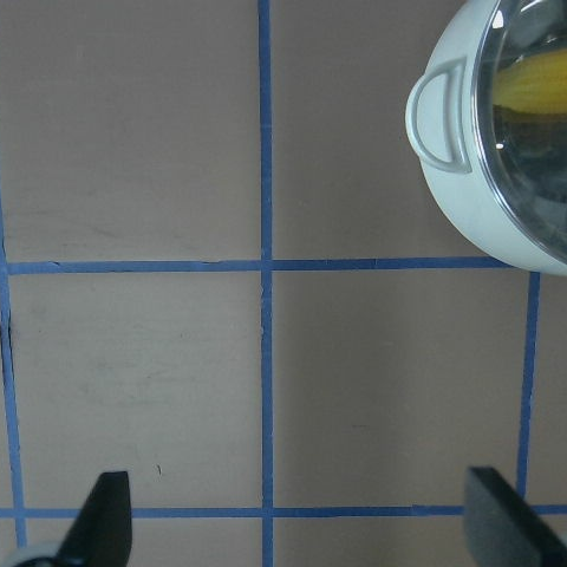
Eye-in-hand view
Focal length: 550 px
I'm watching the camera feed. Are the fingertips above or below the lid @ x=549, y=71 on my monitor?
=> Below.
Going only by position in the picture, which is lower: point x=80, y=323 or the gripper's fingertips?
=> The gripper's fingertips.
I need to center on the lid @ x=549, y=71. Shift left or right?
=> Right.
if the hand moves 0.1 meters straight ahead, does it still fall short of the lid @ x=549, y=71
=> Yes.
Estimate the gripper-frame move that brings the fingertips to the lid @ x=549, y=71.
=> 0.198 meters right, 0.183 meters up, 0.241 meters forward.
